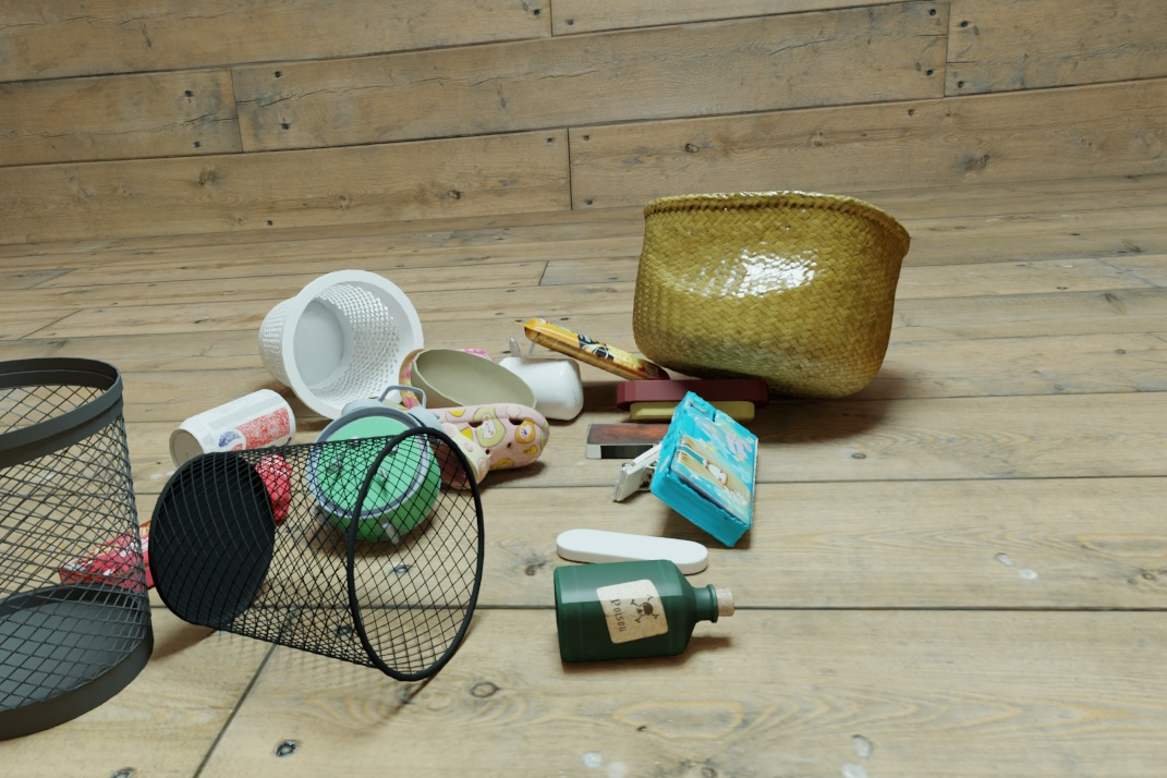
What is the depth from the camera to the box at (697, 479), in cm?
98.6
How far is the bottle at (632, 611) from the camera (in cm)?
75.0
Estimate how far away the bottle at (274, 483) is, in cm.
107.4
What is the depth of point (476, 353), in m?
1.251
